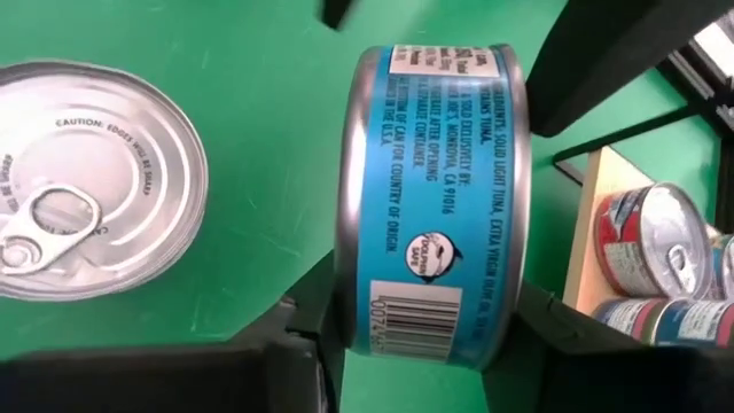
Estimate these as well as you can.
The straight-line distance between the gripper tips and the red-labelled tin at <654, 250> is 0.230 metres.
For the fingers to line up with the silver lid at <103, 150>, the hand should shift 0.106 metres to the left.
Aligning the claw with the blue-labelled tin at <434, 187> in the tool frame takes 0.002 metres to the right and 0.035 metres up.
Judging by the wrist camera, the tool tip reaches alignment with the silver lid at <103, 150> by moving up.
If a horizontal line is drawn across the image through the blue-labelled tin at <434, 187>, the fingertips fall below it.
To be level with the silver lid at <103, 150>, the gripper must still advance 0.037 metres.
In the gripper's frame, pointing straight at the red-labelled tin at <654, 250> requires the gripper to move down.
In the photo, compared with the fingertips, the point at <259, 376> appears lower.
